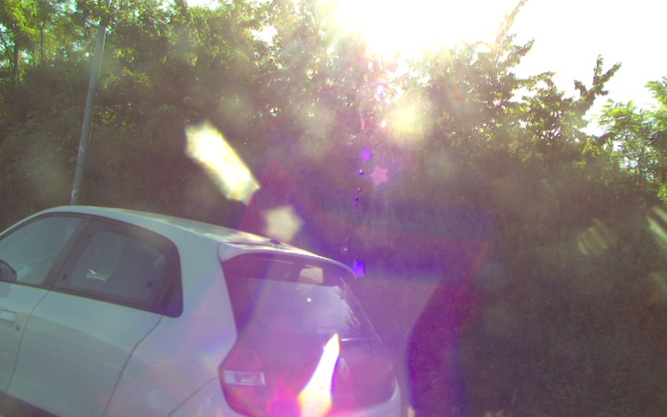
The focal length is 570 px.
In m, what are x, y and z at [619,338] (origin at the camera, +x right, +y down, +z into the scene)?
(2.45, 1.07, 4.75)

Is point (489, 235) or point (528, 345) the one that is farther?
point (489, 235)

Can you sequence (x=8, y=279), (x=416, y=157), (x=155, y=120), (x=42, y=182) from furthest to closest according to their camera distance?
(x=42, y=182), (x=155, y=120), (x=416, y=157), (x=8, y=279)

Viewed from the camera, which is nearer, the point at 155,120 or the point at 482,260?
the point at 482,260

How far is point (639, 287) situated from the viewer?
15.7ft

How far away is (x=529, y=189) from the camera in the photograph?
6968 mm

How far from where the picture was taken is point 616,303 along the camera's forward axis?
4879 mm

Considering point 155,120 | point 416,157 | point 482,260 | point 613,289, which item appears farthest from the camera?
point 155,120

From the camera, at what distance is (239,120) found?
10059mm

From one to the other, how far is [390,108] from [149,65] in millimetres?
5164

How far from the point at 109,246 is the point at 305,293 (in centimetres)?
106

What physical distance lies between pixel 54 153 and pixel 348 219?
740cm

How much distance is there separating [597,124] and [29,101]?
13.0 metres

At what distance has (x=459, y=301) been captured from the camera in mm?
5738

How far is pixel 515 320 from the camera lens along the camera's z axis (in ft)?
17.3

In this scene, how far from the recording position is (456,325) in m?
5.66

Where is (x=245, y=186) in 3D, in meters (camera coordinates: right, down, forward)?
(-1.38, -0.32, 8.97)

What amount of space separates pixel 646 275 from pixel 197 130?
20.0ft

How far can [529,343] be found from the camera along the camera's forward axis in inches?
198

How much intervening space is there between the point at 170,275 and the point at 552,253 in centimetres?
403

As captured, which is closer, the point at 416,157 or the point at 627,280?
the point at 627,280

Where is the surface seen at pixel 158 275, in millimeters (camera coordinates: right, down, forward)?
(-838, 312, 2728)

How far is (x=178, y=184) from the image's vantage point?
8707 mm
